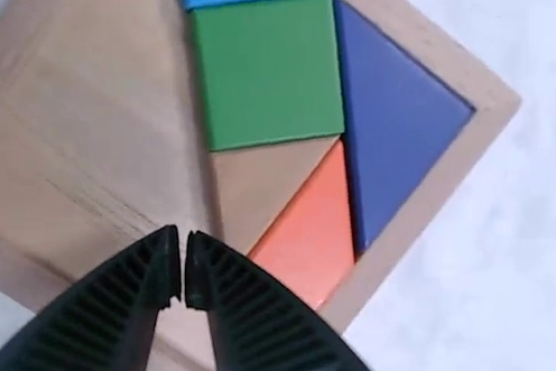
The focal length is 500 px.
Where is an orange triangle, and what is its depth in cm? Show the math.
Pixel: (315, 237)
Opposite edges: (293, 198), (352, 243)
Size in the image = √((352 − 293)² + (243 − 198)²) = 74 px
True size ≈ 2.0 cm
Distance = focal length × true size / size in the image = 500 × 2.0 / 74 = 13.5 cm
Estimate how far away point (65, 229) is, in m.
0.135
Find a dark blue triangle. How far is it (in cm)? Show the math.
Pixel: (395, 130)
Opposite edges: (345, 124), (473, 115)
Size in the image = √((473 − 345)² + (124 − 115)²) = 128 px
True size ≈ 3.4 cm
Distance = focal length × true size / size in the image = 500 × 3.4 / 128 = 13.3 cm
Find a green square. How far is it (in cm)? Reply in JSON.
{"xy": [269, 70], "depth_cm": 12.7}
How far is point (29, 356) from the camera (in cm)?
8.7
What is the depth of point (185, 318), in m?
0.140
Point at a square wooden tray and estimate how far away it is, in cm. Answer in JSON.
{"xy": [57, 141], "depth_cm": 13.3}
